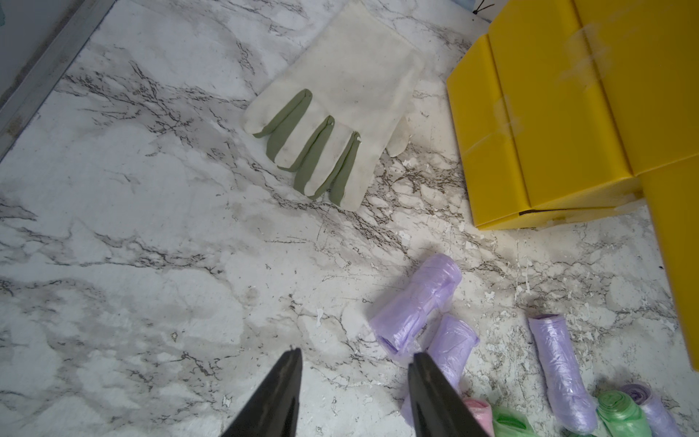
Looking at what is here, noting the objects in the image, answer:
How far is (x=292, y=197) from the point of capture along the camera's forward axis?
9.80 inches

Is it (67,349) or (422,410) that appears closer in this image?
(422,410)

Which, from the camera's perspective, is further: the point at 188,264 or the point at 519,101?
the point at 519,101

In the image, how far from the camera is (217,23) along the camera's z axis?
269 mm

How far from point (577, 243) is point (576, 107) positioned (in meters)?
0.235

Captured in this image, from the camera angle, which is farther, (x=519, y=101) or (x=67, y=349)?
(x=519, y=101)

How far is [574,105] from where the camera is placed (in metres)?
0.199

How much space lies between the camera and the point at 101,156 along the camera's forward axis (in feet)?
0.691

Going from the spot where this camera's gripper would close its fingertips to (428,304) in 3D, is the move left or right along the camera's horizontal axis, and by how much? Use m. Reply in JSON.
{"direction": "right", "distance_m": 0.071}

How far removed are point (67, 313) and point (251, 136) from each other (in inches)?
7.66

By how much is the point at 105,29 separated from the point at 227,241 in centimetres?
22.7

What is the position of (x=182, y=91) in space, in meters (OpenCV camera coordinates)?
(-0.168, -0.122, 0.242)

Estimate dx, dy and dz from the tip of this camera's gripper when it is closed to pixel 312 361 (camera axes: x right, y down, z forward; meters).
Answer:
(-0.036, 0.066, 0.125)

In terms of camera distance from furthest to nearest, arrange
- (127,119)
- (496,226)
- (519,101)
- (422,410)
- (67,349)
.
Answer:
(496,226)
(519,101)
(127,119)
(67,349)
(422,410)

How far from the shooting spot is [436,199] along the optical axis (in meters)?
0.299

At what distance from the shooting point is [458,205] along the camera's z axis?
1.001 feet

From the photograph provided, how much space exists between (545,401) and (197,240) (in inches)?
15.81

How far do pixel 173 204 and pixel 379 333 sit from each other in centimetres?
21.3

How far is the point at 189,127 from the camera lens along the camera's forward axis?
236mm

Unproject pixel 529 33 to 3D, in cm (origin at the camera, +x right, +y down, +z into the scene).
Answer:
(17.0, -17.1, 23.6)

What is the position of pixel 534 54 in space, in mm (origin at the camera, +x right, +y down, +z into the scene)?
(171, -149, 231)

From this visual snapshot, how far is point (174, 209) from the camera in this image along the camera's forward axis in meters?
0.217

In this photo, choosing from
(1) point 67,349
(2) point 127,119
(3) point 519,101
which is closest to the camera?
(1) point 67,349

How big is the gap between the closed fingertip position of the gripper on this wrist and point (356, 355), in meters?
0.152

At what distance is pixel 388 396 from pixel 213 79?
1.126ft

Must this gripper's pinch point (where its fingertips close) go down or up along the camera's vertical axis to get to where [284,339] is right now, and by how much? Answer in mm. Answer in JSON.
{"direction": "down", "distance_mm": 47}

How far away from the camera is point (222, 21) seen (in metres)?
0.272
